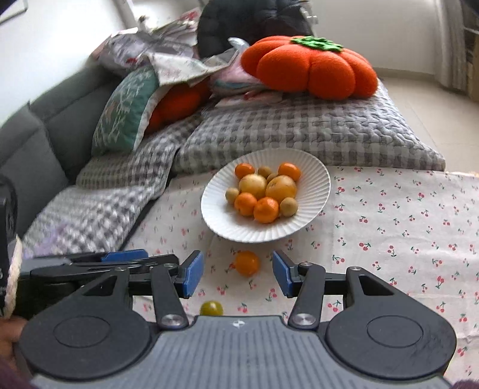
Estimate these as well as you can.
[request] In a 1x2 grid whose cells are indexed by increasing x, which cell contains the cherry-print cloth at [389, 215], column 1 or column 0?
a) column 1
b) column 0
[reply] a
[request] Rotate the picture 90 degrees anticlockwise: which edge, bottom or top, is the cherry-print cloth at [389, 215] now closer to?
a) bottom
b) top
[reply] b
